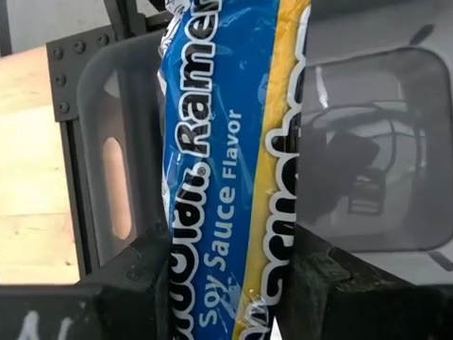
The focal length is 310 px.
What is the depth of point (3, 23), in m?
1.38
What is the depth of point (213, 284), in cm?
7.7
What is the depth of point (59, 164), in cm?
25.7
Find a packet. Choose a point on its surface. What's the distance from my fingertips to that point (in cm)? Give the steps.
Where the fingertips would meet: pixel (221, 226), depth ≈ 11.0 cm
Packet: pixel (231, 50), depth ≈ 7.4 cm
Forward = object depth − fingertip depth = 7.4 − 11.0 = -3.6 cm
Right of the fingertips ≈ -0.1 cm
Down from the fingertips ≈ -4.9 cm
Total distance = √(forward² + right² + down²) = √((-3.6)² + (-0.1)² + (-4.9)²) = 6.1 cm
